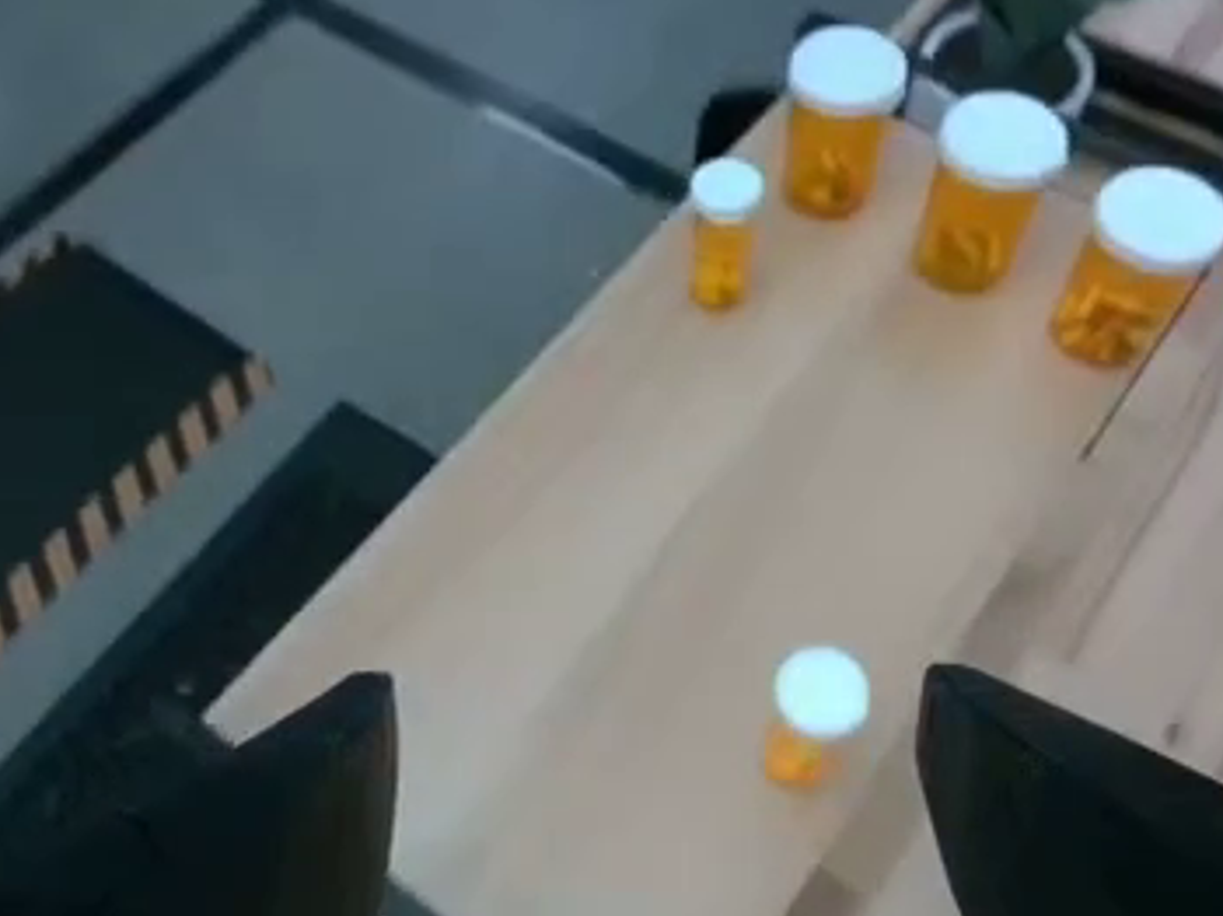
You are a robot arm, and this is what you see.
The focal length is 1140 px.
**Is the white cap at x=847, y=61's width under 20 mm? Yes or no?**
No

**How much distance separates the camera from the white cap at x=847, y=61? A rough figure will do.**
0.44 m

